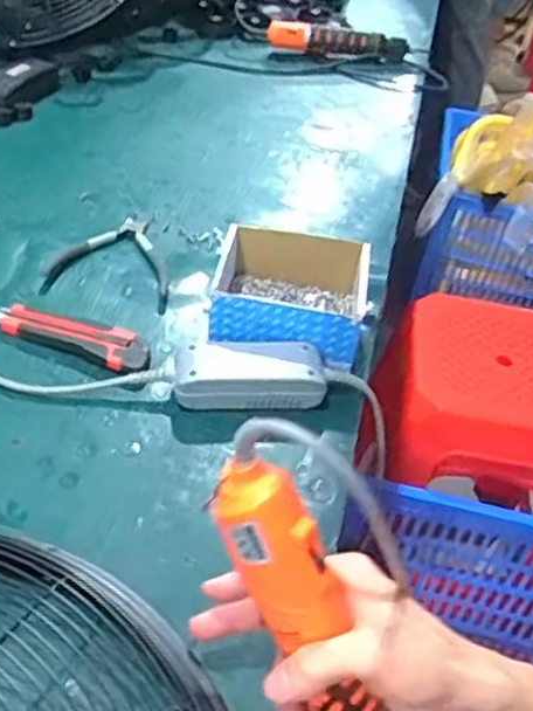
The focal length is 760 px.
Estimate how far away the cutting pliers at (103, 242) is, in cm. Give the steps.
Edges: (39, 290), (169, 290)
True size parallel to the image plane ~ 13.2 cm
Size in pixels = 169 - 39 = 130 px
Depth = focal length * true size / size in pixels = 760 * 13.2 / 130 = 77.2 cm
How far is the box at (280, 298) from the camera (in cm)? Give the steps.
Edges: (210, 284), (367, 308)
True size parallel to the image plane ~ 14.7 cm
Size in pixels = sqrt((367 - 210)**2 + (308 - 284)**2) = 159 px
Depth = focal length * true size / size in pixels = 760 * 14.7 / 159 = 70.3 cm
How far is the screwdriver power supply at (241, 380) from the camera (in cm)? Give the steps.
Edges: (172, 378), (325, 378)
True size parallel to the image plane ~ 13.0 cm
Size in pixels = 325 - 172 = 153 px
Depth = focal length * true size / size in pixels = 760 * 13.0 / 153 = 64.6 cm
